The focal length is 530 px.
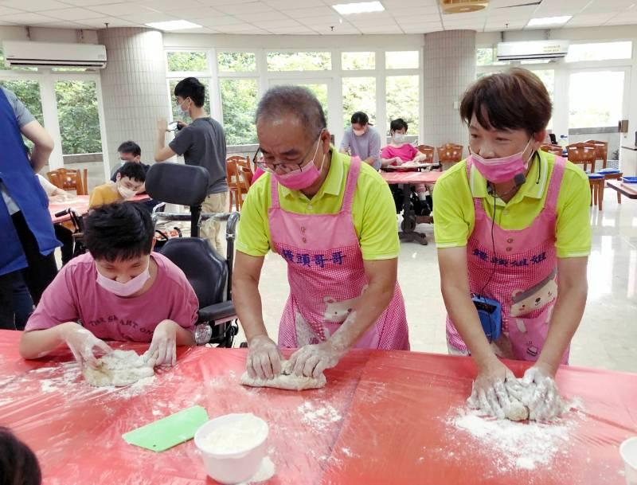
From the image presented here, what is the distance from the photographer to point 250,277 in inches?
63.1

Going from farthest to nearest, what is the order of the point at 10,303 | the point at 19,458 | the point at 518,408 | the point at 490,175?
the point at 10,303
the point at 490,175
the point at 518,408
the point at 19,458

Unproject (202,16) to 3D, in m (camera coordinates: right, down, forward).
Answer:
(-1.60, -3.12, 7.38)

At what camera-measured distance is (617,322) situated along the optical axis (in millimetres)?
3518

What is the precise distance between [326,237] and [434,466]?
715mm

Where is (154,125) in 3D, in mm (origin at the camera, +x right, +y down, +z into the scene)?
(-2607, -1856, 8477)

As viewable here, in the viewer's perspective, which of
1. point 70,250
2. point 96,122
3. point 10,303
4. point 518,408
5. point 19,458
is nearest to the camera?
point 19,458

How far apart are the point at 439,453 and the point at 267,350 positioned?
52 centimetres

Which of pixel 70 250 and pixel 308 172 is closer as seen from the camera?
pixel 308 172

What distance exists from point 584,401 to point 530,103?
26.3 inches

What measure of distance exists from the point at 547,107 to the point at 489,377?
621mm

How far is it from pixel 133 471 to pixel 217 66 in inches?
362

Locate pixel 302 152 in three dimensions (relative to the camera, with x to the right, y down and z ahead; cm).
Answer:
(-4, -23, 137)

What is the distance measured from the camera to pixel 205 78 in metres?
9.44

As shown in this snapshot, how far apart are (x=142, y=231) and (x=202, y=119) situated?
9.91ft

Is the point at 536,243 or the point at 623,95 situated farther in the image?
the point at 623,95

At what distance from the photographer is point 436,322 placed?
3.66m

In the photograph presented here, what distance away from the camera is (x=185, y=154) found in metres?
4.33

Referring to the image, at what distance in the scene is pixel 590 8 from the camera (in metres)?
7.92

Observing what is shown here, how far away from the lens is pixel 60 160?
8.29 metres

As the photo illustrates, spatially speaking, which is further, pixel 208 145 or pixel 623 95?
pixel 623 95

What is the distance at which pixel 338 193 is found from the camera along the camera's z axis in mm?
1499

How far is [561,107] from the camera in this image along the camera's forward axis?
34.0ft
